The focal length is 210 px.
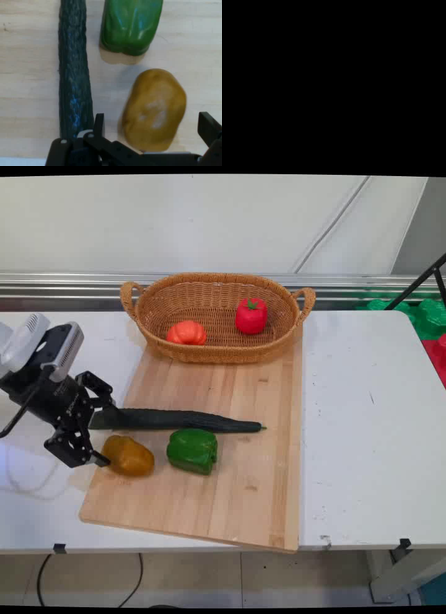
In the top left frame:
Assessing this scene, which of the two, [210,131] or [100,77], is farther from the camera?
[100,77]

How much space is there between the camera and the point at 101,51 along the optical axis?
28.1 centimetres

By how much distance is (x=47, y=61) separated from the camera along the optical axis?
280 mm

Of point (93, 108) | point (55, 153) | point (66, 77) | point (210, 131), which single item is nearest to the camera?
point (55, 153)

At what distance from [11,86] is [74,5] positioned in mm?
131

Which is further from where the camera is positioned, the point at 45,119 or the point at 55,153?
the point at 45,119

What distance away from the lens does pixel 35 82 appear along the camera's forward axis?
0.274m

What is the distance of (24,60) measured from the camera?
282mm

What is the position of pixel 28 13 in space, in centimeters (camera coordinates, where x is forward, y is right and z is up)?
(29.8, -11.6, 9.8)

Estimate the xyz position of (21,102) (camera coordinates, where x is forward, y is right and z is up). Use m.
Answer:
(0.268, -0.113, -0.026)

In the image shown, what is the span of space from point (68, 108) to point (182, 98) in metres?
0.120

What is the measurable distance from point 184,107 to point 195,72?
78 millimetres

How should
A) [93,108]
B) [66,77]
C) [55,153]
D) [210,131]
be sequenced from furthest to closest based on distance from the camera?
[93,108]
[66,77]
[210,131]
[55,153]

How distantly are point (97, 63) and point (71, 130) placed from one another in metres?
0.096

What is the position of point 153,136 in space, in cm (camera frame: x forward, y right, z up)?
(20.3, 4.1, -5.2)

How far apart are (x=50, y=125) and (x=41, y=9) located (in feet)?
0.540

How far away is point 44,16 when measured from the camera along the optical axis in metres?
0.296

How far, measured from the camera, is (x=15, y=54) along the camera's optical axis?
28.4 cm

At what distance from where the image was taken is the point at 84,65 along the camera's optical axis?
9.74 inches

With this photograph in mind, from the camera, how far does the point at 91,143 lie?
119 millimetres

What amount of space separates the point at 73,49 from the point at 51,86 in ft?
0.203

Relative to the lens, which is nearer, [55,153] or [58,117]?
[55,153]

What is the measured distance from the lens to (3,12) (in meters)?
0.300
